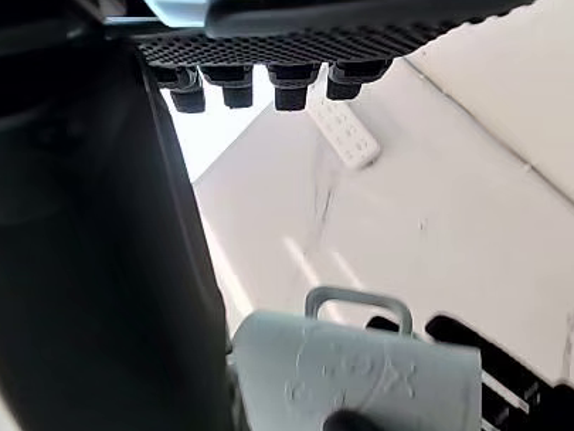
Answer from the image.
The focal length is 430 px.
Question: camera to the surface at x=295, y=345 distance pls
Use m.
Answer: 0.214 m.

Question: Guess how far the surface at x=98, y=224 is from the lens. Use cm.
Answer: 4.8 cm.

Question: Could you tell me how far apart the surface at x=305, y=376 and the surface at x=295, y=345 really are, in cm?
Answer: 1.5 cm.

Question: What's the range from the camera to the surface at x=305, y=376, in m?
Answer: 0.204 m.

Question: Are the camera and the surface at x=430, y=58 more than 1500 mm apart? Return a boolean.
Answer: False

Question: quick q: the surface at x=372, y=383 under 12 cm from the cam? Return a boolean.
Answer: False

